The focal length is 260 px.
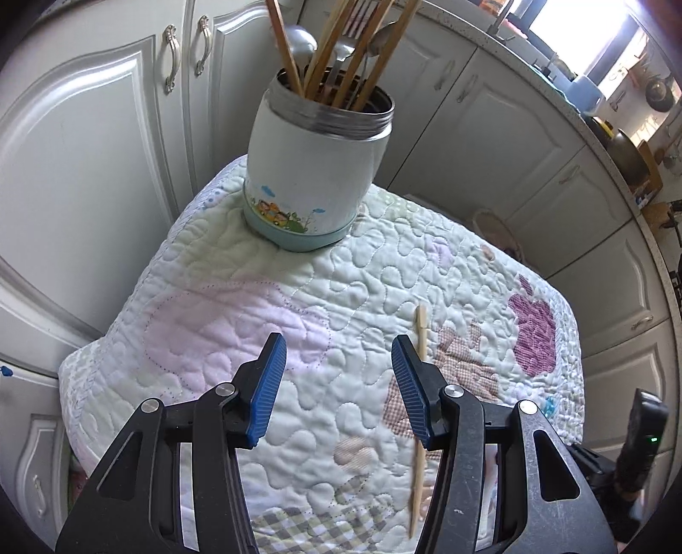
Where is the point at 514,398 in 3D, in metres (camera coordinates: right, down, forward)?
(0.194, 0.130, 0.218)

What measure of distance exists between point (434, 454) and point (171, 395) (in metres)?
0.20

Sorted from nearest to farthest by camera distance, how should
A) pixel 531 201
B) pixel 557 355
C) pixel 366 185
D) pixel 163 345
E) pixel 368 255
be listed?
pixel 163 345 → pixel 366 185 → pixel 368 255 → pixel 557 355 → pixel 531 201

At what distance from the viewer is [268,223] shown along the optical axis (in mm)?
197

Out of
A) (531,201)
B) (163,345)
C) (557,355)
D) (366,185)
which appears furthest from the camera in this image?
(531,201)

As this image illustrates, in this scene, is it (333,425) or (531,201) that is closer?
(333,425)

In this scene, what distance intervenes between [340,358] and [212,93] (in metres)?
0.49

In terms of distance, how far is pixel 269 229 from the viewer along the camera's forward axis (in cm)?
20.2

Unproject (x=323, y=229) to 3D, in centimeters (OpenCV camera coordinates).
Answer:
(-1.1, -3.9, 20.1)

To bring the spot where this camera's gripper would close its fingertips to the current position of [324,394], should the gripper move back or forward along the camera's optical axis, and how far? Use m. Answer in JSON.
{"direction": "forward", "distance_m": 0.042}

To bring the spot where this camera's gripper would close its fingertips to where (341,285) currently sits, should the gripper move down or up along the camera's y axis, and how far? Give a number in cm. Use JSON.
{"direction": "up", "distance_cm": 2.9}

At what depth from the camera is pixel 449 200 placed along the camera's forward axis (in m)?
0.86

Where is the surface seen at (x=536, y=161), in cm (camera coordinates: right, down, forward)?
(63.8, -37.8, 60.1)

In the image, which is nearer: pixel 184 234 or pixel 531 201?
pixel 184 234

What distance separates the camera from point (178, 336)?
157 millimetres

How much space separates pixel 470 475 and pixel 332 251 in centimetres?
20.2

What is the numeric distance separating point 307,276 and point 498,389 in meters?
0.22

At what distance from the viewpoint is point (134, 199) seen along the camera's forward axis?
29.6 centimetres

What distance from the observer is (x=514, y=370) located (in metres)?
0.23

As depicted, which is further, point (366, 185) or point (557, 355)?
point (557, 355)

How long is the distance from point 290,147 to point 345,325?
13.4cm

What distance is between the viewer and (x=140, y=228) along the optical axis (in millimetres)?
341

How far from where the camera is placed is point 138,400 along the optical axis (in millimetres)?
127

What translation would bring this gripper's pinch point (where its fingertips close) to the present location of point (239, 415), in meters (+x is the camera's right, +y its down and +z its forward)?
(-0.030, 0.008, -0.060)

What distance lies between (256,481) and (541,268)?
134.3cm

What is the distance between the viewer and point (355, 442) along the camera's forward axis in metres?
0.16

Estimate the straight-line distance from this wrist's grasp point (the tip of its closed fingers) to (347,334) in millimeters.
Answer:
69
